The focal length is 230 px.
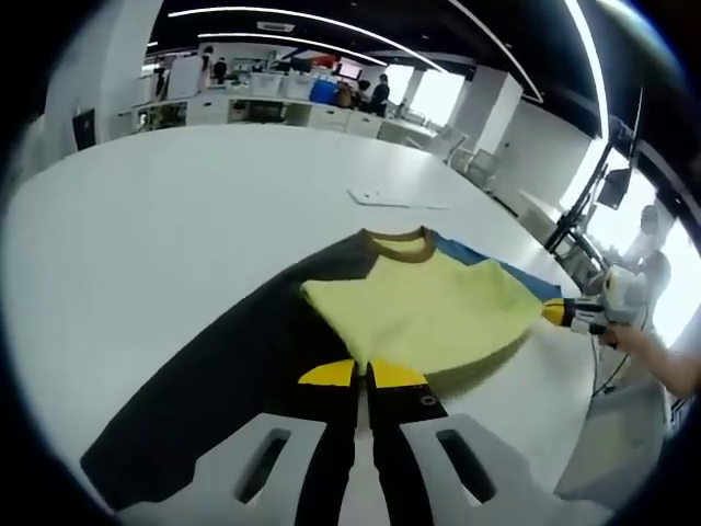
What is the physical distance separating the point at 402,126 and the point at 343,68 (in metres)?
2.94

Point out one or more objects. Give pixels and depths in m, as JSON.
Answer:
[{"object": "thin flat template", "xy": [394, 201], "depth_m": 0.477}, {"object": "dark grey sleeve", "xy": [208, 395], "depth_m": 0.125}, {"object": "brown collar", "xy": [400, 243], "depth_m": 0.354}, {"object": "white table", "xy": [164, 219], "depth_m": 0.237}]

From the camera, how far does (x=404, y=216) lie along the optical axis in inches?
17.37

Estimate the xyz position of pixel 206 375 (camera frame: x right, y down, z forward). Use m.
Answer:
(-0.122, 0.091, 0.136)

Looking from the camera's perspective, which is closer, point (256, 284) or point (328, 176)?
point (256, 284)

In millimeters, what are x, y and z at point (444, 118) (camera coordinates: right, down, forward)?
(2272, -3876, 5217)

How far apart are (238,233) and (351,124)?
224.7 centimetres

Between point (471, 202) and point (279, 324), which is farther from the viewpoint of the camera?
point (471, 202)

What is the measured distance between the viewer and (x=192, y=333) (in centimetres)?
15.7

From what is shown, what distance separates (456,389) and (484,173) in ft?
11.79

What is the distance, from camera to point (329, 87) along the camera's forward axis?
5.940 feet

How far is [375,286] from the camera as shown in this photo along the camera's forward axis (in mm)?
245

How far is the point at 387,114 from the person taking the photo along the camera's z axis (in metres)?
2.39

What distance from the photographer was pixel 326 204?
386mm

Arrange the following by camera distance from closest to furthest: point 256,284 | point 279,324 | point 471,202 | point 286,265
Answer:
point 279,324 < point 256,284 < point 286,265 < point 471,202

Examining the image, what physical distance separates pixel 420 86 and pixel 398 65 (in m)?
1.51

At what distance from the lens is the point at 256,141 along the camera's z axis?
54.5cm

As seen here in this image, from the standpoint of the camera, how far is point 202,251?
0.23 m
